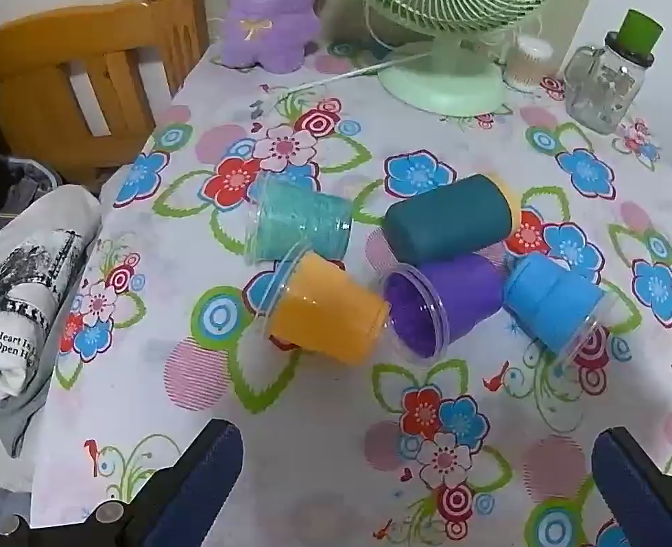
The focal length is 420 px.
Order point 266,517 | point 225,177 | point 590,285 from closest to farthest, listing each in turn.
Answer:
point 266,517 < point 590,285 < point 225,177

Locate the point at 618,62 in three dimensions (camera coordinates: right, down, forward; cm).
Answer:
(34.7, -28.5, 40.5)

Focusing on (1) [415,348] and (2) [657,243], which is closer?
(1) [415,348]

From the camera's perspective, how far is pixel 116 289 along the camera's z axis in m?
0.357

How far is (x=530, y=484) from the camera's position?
0.874ft

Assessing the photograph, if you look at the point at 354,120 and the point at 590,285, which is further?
the point at 354,120

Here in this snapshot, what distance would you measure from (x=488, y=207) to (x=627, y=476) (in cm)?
29.3

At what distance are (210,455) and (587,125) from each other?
61.4cm

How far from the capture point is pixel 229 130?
1.536ft

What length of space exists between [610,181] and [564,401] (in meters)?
0.312

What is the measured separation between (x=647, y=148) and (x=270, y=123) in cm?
54.3

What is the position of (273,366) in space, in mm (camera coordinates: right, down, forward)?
(-50, 72, 322)

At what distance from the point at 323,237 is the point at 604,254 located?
29.5 cm

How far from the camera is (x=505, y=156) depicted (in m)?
0.452

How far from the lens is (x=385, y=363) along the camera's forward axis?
32.2 centimetres

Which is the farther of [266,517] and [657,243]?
[657,243]

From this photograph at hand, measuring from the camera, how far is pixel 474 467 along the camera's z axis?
0.907ft

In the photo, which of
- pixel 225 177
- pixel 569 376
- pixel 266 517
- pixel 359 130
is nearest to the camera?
pixel 266 517

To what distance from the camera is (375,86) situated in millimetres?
518

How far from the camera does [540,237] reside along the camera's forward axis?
1.278 feet

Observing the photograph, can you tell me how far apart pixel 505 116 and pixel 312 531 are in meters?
0.517

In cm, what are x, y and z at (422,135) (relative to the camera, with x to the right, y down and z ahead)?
(9.6, -16.2, 46.6)

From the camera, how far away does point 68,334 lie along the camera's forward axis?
33.4cm
